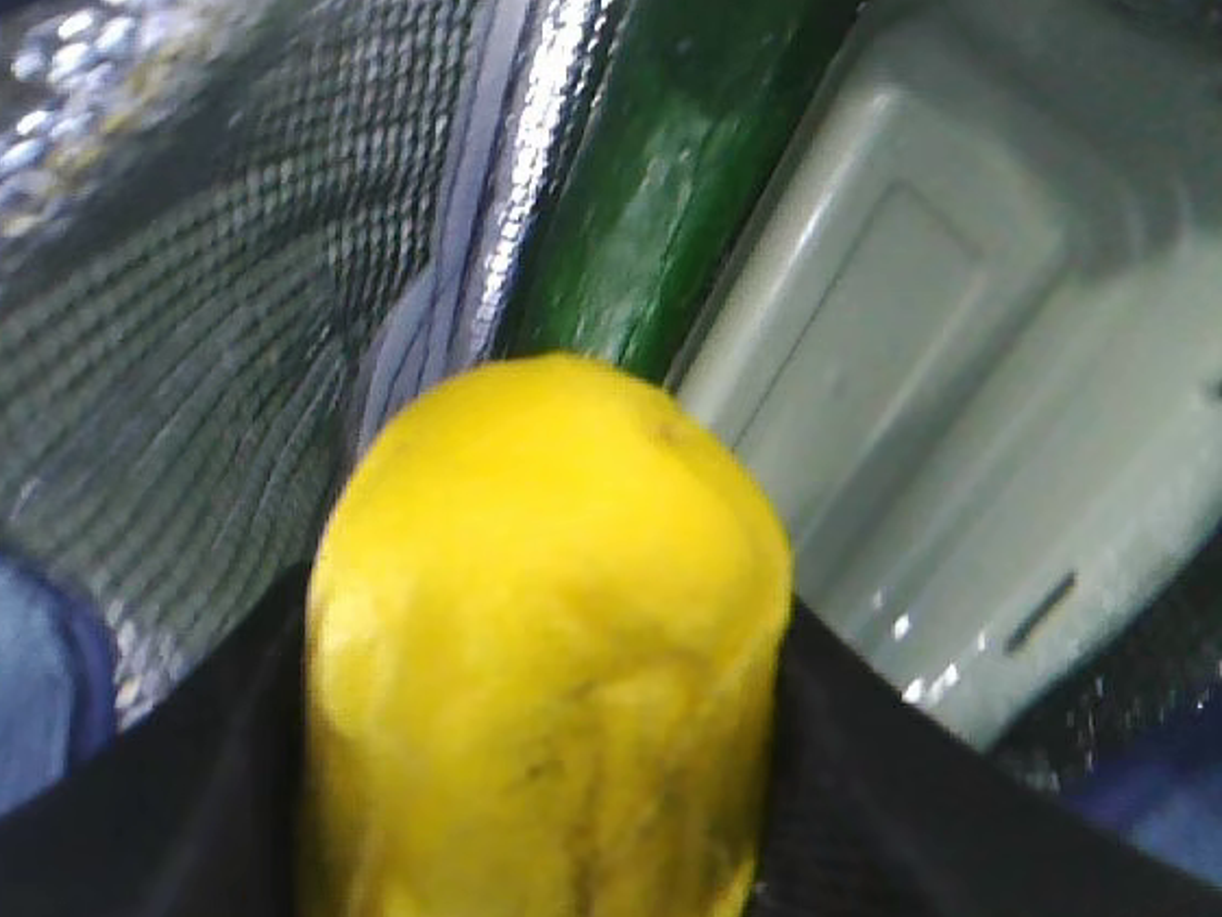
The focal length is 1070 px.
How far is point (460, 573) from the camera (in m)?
0.086
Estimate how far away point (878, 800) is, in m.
0.073
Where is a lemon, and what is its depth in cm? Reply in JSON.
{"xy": [552, 589], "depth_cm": 8.4}
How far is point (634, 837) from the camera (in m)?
0.088
